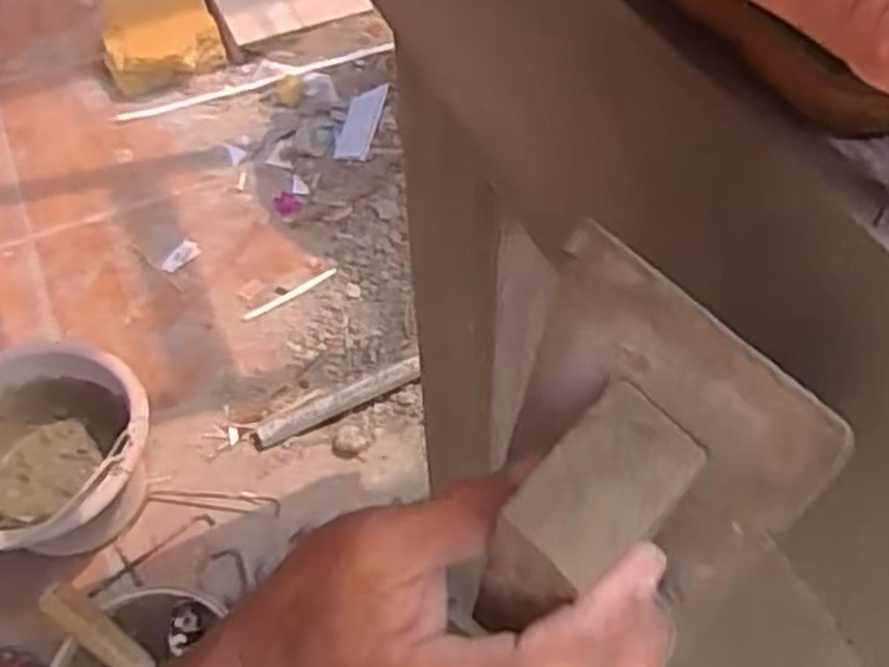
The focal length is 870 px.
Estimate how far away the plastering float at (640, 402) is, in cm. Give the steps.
Edges: (730, 328), (487, 631)
True size ≈ 9.5 cm
Size in the image = √((730 − 487)² + (631 − 328)²) = 388 px
Depth = focal length × true size / size in the image = 870 × 9.5 / 388 = 21.3 cm
